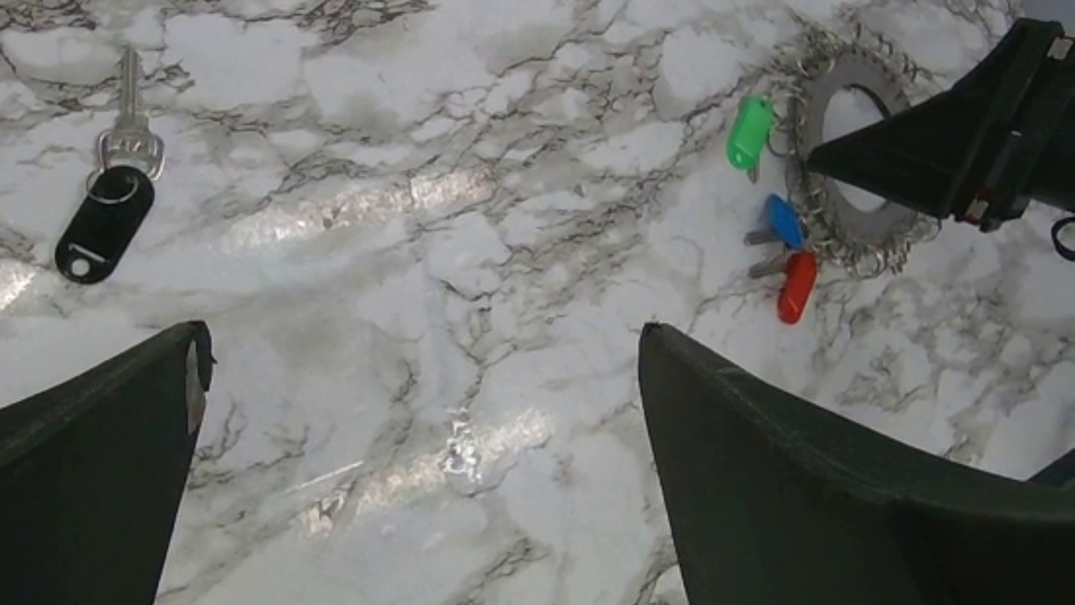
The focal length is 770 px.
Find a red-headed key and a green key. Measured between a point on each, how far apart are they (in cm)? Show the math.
Red-headed key: pixel (803, 265), depth ~ 46.4 cm
Green key: pixel (754, 118), depth ~ 46.1 cm
Difference across the image ~ 9.4 cm
Depth difference = 46.4 - 46.1 = 0.3 cm
Straight-line distance = sqrt(difference across the image**2 + depth difference**2) = sqrt(9.4**2 + 0.3**2) = 9.4 cm
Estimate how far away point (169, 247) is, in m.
0.304
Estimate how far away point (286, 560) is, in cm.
31.2
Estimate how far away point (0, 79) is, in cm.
28.3
